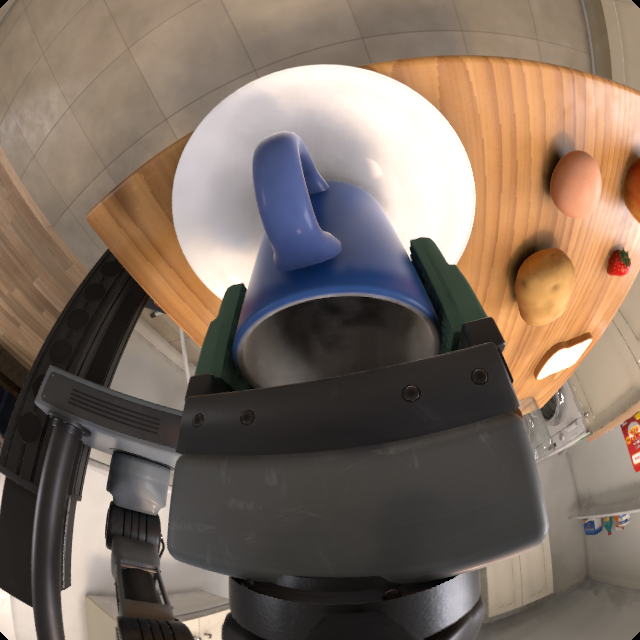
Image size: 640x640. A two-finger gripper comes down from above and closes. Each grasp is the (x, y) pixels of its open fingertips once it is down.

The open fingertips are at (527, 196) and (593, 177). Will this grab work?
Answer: Yes

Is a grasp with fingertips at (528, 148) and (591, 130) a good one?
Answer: No

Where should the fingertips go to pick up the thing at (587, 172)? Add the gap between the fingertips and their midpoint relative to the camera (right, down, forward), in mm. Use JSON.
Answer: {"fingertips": [[531, 165], [593, 151]], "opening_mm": 74, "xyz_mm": [178, -118, 110]}

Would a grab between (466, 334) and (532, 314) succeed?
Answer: No

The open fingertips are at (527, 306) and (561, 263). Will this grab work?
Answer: No

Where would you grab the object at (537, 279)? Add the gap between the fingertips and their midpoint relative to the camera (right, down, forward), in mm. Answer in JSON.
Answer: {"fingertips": [[518, 316], [571, 250]], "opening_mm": 90, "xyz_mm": [214, -32, 193]}

